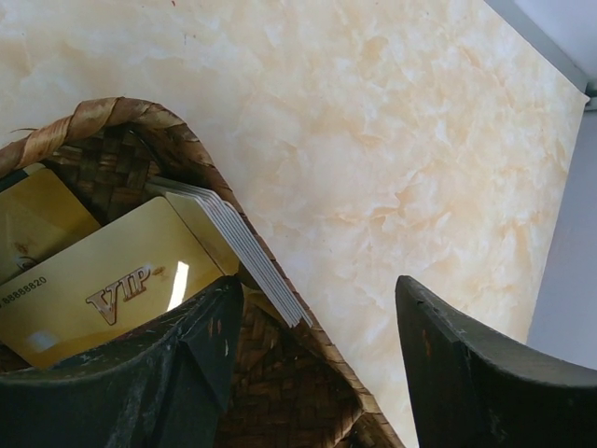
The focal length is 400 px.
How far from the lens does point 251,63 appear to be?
0.208 m

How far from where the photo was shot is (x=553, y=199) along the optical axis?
38.5 centimetres

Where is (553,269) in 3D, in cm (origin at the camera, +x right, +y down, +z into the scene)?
(29.2, 5.2, 43.8)

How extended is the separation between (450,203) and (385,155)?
3.07 inches

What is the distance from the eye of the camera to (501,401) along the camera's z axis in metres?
0.058

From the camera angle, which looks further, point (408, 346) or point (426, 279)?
point (426, 279)

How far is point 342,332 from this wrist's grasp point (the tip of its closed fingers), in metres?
0.131

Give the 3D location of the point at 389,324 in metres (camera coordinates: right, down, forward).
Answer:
(0.066, 0.073, 0.288)

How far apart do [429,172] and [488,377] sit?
241mm

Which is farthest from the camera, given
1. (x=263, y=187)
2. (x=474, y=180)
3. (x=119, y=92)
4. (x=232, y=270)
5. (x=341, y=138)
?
(x=474, y=180)

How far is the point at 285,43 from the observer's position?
0.216m

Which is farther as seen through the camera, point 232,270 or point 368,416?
point 368,416

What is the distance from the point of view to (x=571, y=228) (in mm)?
430

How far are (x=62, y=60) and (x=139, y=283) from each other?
3.74 inches

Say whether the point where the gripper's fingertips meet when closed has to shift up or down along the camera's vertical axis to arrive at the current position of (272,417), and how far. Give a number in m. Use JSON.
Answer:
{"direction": "down", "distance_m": 0.072}

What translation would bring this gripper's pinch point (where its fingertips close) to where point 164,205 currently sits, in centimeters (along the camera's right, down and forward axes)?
(-5.6, -2.8, 0.4)

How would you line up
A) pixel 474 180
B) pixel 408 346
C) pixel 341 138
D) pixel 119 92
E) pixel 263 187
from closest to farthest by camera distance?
pixel 408 346 → pixel 119 92 → pixel 263 187 → pixel 341 138 → pixel 474 180

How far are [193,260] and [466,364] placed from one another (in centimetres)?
11.5

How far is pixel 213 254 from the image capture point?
15.7 centimetres

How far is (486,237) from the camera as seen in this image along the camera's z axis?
0.334m

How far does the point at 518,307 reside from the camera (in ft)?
1.243

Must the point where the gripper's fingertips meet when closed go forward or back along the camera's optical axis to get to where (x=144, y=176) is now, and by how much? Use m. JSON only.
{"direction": "forward", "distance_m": 0.039}

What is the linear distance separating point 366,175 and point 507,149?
0.159m

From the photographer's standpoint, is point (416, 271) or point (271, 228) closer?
point (271, 228)

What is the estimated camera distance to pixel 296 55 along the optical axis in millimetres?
220

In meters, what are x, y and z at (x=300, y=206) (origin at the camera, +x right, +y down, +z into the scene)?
(0.002, -0.010, 0.236)

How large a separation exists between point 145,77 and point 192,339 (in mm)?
136
